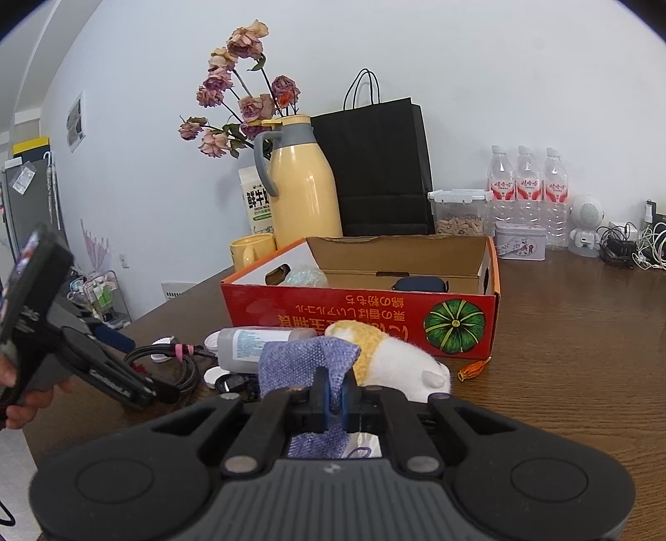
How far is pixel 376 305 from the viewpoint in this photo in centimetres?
29.8

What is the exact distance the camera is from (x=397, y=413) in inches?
3.10

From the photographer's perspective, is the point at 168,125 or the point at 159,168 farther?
the point at 159,168

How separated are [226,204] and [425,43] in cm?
78.4

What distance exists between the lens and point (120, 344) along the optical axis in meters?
0.286

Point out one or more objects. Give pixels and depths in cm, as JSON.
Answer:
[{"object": "purple woven pouch", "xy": [304, 362], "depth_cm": 14.6}, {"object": "yellow-and-white plush toy", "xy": [396, 354], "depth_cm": 23.0}]

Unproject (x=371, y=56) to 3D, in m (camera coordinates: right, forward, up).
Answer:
(0.092, 0.576, 0.595)

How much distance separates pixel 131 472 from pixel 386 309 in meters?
0.267

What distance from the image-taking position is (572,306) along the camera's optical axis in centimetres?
33.1

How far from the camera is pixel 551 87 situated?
1.398 ft

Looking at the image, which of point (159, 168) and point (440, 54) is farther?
point (159, 168)

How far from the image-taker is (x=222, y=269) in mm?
1099

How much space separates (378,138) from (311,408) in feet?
2.012

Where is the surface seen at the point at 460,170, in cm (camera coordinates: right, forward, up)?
(28.9, 62.0, 29.7)

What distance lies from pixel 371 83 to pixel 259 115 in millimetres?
284

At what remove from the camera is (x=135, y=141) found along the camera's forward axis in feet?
3.468

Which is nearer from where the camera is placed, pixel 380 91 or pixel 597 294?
pixel 597 294

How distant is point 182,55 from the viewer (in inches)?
31.03
